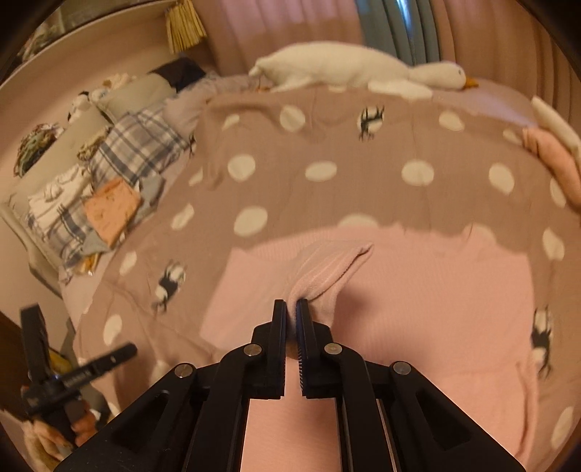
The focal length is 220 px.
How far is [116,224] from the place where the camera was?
1.703 ft

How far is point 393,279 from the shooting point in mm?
262

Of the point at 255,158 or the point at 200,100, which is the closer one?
the point at 255,158

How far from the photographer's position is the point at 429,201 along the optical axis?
1.075ft

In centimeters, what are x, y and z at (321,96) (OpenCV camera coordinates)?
(8.2, -40.0, 48.5)

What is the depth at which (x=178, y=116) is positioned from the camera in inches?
29.12

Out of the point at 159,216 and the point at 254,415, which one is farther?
the point at 159,216

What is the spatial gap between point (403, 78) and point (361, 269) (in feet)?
2.273

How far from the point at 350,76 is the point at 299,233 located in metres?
0.517

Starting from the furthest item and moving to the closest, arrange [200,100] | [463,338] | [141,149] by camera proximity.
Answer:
[200,100] → [141,149] → [463,338]

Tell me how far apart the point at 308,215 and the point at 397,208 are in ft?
0.509

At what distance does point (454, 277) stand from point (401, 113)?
40.2 centimetres

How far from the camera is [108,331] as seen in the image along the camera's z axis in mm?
326

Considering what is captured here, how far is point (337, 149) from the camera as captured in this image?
1.540ft

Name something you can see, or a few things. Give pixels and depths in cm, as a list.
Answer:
- spotty blanket (327, 145): 48.4 cm

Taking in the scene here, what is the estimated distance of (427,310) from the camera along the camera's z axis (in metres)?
0.223

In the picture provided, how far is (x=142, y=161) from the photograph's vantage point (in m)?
0.676

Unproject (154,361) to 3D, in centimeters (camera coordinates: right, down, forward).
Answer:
(-20.8, 17.2, 26.8)
